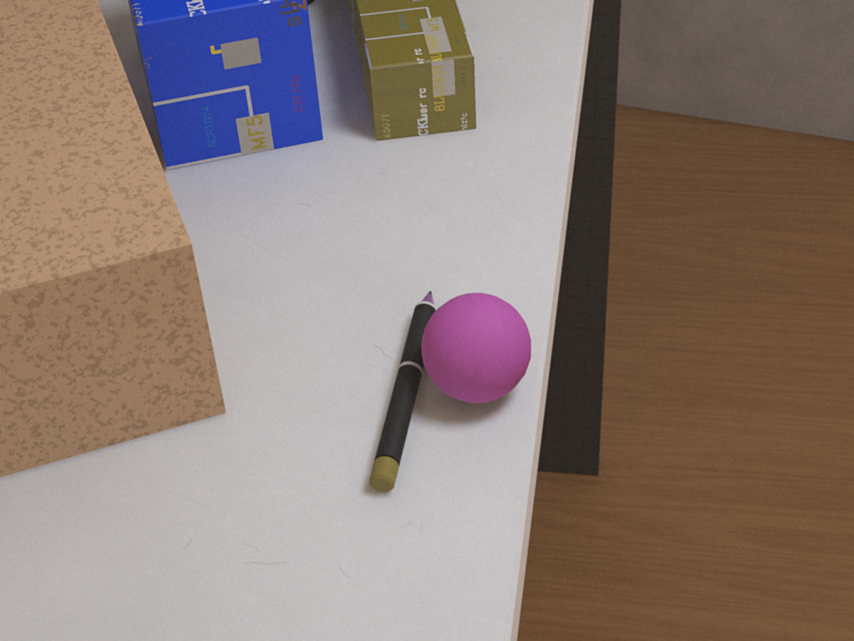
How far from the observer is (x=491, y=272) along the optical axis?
57.0 centimetres

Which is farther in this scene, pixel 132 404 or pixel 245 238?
pixel 245 238

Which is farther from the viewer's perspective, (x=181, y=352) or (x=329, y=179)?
(x=329, y=179)

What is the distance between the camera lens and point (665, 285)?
162.3cm

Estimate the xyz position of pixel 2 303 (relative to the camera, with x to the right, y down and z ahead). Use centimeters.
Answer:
(-13.7, -0.5, 45.2)

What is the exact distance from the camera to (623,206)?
5.703 ft

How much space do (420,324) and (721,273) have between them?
1.154 metres

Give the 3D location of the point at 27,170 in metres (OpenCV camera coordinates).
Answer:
(-0.142, -0.053, 0.499)

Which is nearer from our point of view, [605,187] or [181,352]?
[181,352]

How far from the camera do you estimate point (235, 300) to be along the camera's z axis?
22.23 inches

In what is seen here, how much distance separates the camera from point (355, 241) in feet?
1.934

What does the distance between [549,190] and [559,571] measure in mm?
773

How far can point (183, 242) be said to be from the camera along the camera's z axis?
463mm

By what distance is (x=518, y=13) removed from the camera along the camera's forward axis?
725 millimetres

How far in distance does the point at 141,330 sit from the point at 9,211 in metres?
0.061

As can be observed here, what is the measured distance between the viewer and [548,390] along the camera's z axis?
1340 millimetres

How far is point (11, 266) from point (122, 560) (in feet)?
0.341

